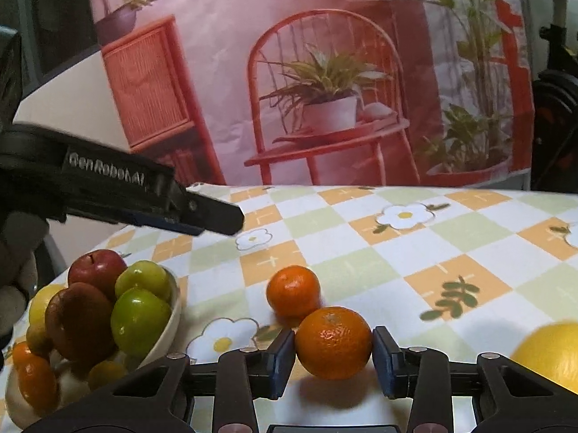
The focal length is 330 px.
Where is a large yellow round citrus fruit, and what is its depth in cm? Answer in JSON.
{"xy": [571, 362], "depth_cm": 9.1}
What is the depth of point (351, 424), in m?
0.146
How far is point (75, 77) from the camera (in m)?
0.758
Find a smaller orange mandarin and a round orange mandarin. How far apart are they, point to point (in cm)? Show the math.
Smaller orange mandarin: pixel (293, 290), depth ≈ 21.1 cm
Round orange mandarin: pixel (333, 342), depth ≈ 13.5 cm
Offset in the image plane ≈ 2.9 cm
Depth offset = 21.1 − 13.5 = 7.6 cm
Straight-line distance = √(offset in the image plane² + depth offset²) = √(2.9² + 7.6²) = 8.1 cm
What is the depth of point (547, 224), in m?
0.250
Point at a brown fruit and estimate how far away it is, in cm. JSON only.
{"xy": [79, 320], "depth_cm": 18.4}
